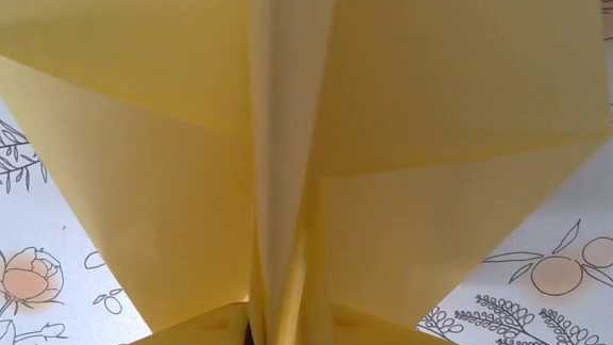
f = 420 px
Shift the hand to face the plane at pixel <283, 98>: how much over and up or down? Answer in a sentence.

Shift it 0.0 centimetres right and 4.9 centimetres up.

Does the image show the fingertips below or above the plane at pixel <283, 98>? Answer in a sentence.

The fingertips appear below the plane at pixel <283, 98> in the image.

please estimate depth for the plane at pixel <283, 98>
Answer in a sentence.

The depth is 8.0 centimetres.

